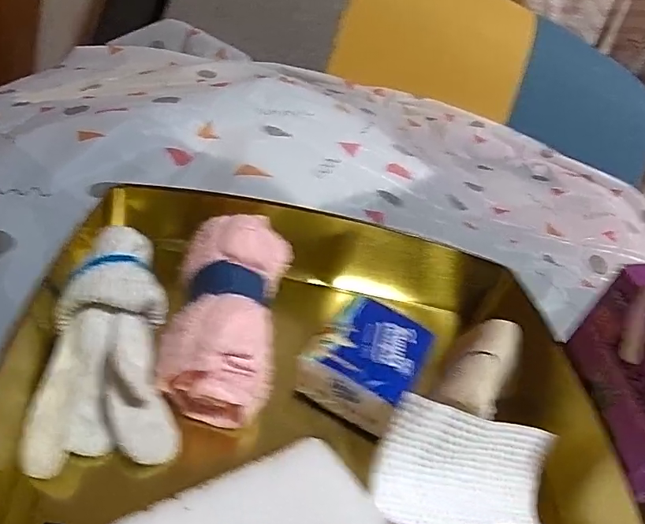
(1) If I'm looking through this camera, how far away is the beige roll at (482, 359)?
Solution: 235 mm
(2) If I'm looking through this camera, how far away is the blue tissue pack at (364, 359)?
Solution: 225 mm
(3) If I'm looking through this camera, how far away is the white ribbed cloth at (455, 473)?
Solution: 198 mm
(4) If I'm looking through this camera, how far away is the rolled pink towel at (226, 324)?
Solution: 203 mm
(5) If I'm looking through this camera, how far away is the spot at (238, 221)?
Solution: 271 mm
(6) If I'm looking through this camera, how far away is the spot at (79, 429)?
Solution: 174 mm
